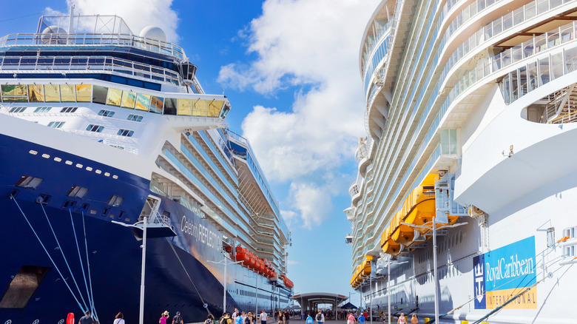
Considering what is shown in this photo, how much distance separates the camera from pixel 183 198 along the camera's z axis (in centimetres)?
3120

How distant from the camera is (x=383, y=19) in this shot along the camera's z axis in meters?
49.2

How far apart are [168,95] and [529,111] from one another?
18.1 metres

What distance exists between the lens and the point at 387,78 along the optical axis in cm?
4122

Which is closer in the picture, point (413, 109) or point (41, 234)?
point (41, 234)

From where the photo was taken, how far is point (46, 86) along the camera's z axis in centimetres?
2870

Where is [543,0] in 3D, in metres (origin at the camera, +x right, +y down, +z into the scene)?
(8.17, -5.18, 18.33)

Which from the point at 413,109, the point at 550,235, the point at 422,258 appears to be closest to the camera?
the point at 550,235

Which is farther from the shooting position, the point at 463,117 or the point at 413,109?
the point at 413,109

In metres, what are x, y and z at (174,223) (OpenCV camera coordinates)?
(-5.38, 2.92, 27.06)

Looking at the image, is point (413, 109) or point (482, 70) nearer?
point (482, 70)

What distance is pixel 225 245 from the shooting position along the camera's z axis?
142 feet

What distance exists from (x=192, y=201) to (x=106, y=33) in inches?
548

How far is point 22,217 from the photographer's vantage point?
19047 mm

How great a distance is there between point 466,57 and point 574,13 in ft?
12.6

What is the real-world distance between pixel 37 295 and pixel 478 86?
17.1 meters

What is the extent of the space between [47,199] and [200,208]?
15.5 m

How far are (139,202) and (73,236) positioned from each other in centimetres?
367

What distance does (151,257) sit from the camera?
25.2 m

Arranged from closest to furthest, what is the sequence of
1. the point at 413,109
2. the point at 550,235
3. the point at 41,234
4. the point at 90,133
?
the point at 550,235
the point at 41,234
the point at 90,133
the point at 413,109

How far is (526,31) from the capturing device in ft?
63.3

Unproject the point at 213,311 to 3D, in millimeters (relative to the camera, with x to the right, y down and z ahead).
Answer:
(-4622, 9222, 35188)

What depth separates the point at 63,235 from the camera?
20.4 m
